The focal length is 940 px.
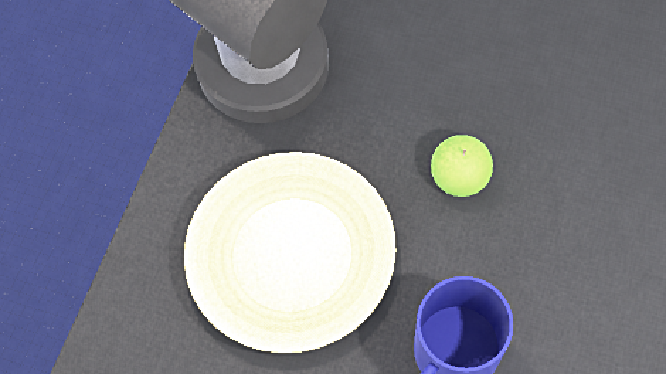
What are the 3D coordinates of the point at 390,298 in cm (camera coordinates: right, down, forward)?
(5.5, 10.7, 91.1)

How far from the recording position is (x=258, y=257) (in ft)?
3.049

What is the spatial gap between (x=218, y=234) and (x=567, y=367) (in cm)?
35.7

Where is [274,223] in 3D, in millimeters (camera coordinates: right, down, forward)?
(-57, 35, 941)

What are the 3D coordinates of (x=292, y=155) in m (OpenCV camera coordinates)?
(-0.040, -0.032, 0.948)

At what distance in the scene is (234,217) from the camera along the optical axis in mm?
941

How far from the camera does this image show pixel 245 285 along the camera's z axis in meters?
0.919

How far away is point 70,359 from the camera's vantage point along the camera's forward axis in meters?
0.907

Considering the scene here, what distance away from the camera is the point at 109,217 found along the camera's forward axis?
1782 millimetres

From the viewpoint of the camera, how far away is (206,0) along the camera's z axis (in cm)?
83.8

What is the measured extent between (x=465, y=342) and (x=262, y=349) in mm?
188

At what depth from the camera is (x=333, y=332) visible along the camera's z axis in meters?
0.882

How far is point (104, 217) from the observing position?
1.782 metres

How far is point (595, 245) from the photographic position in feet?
3.012

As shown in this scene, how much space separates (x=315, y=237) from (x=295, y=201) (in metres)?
0.043
